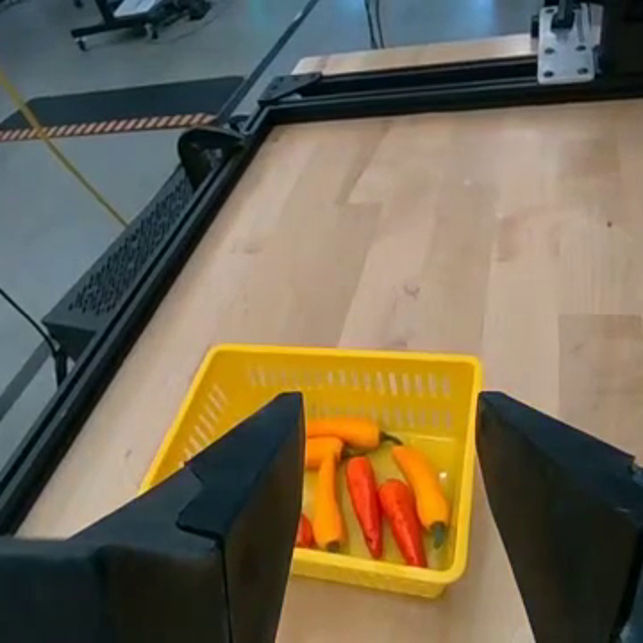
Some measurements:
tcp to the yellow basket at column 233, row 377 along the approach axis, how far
20.5 cm

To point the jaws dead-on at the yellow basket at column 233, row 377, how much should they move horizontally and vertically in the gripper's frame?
7.2 cm left; 8.5 cm down

